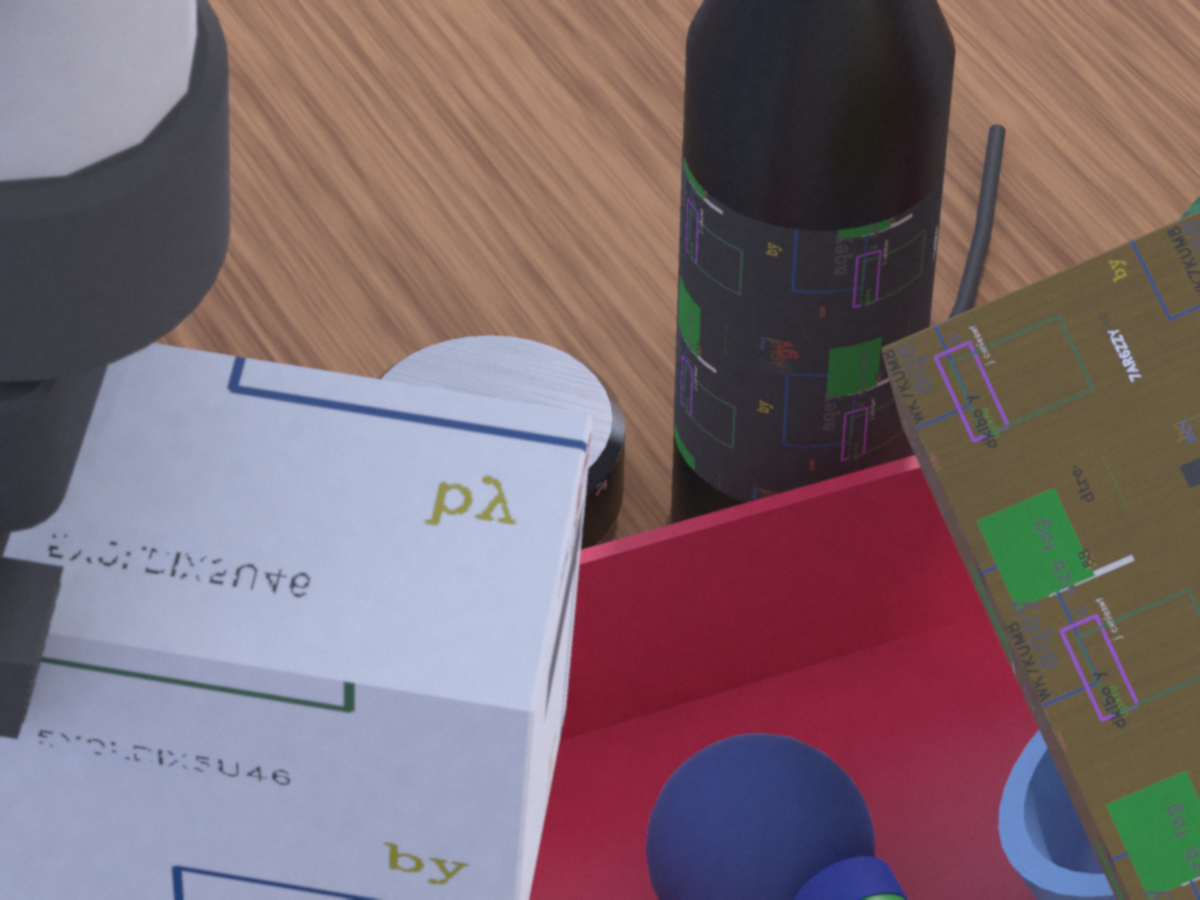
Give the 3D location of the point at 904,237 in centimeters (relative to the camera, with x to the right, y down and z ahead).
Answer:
(8.7, -6.0, 102.8)

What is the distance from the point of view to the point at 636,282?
1.227 meters

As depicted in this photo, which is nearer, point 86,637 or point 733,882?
point 86,637

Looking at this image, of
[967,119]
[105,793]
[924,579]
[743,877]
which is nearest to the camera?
[105,793]

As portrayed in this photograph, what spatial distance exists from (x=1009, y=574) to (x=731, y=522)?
148mm

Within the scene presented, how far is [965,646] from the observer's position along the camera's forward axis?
3.610 ft

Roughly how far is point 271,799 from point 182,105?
0.139 m

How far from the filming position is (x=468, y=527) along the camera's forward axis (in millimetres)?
596

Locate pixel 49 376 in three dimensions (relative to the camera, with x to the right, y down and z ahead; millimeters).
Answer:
(-82, -11, 538)

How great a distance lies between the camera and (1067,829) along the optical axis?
1.013 m

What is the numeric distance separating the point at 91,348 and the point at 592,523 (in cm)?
58.8

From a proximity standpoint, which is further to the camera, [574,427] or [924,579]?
[924,579]

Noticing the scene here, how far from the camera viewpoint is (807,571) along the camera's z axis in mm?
1064

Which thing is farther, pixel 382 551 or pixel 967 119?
pixel 967 119

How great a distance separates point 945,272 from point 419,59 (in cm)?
21.8

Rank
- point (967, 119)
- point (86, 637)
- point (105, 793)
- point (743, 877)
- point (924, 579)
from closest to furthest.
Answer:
point (86, 637), point (105, 793), point (743, 877), point (924, 579), point (967, 119)

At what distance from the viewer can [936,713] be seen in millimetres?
1080

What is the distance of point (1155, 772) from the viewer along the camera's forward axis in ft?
2.895

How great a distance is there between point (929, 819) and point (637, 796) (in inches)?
3.35

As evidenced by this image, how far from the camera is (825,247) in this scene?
3.341ft

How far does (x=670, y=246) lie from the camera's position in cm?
124.1

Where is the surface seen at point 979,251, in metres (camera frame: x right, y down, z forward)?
(0.129, -0.068, 1.231)

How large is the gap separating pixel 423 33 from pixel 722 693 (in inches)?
13.68
